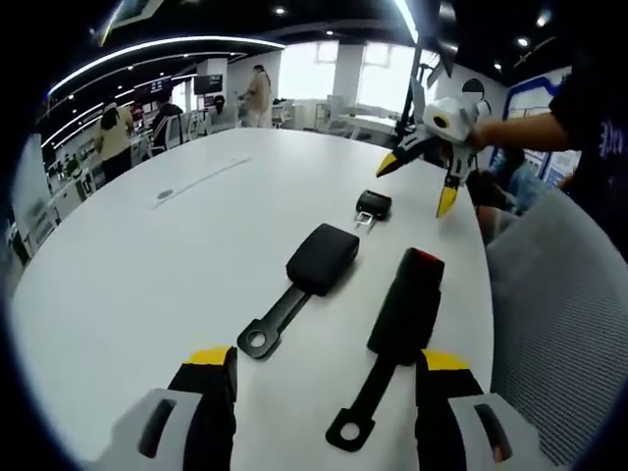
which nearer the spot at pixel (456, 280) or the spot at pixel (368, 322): The spot at pixel (368, 322)
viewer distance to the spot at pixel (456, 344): 0.16 m
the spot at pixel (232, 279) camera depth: 0.20 m
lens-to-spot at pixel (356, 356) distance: 0.16 m
